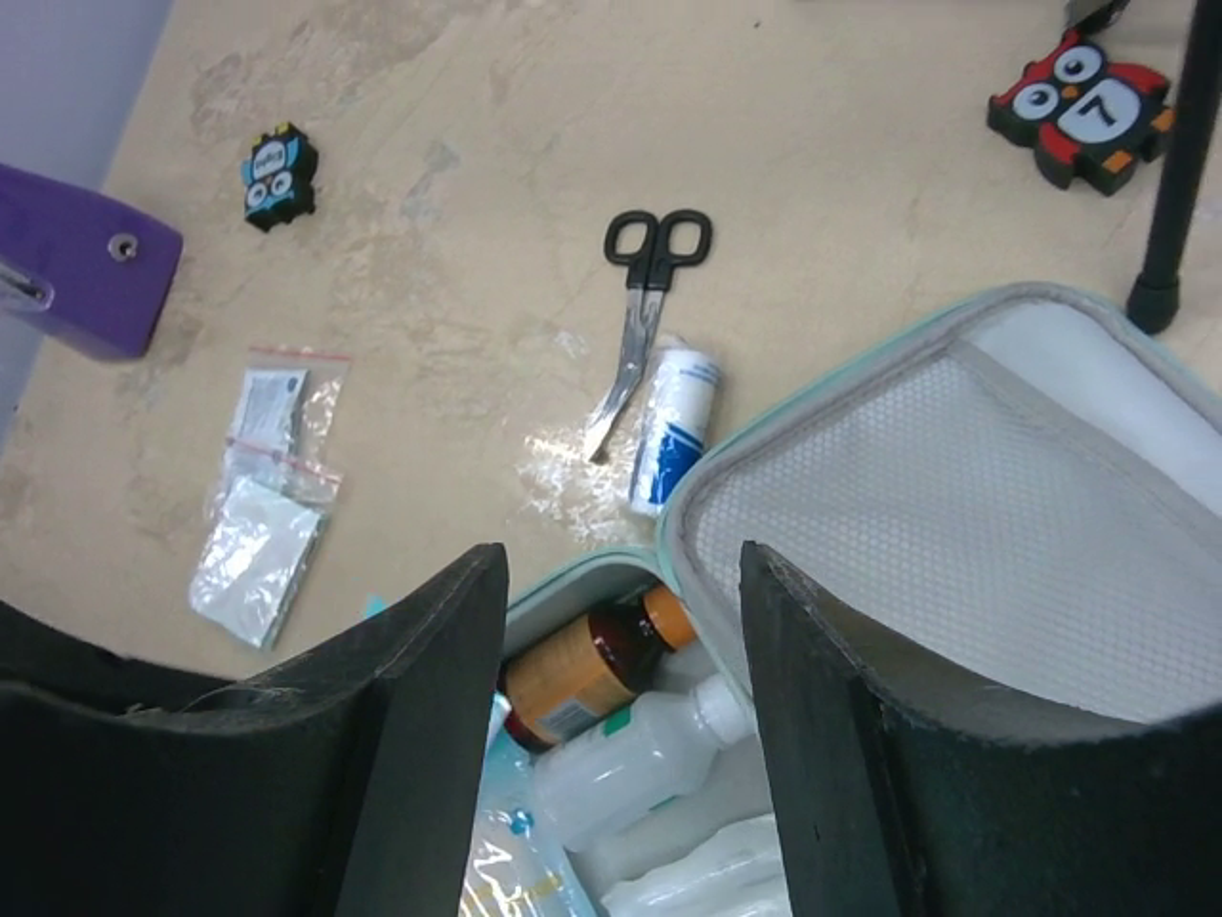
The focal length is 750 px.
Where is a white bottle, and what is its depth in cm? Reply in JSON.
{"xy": [652, 753], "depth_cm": 30.9}
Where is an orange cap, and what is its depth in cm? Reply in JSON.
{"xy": [676, 639], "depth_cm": 32.8}
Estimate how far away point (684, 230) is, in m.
0.412
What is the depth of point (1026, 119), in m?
0.338
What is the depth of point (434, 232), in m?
0.479
